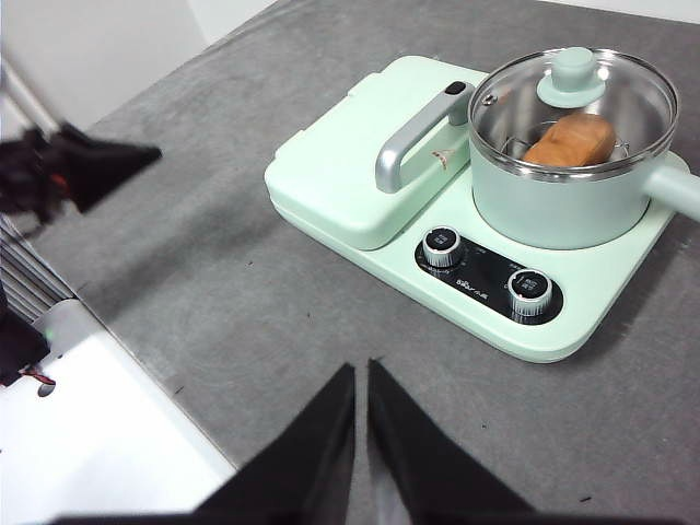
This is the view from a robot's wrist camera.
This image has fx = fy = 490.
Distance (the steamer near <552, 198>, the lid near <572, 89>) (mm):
84
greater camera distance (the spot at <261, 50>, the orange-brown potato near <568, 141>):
spot at <261, 50>
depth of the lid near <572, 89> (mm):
376
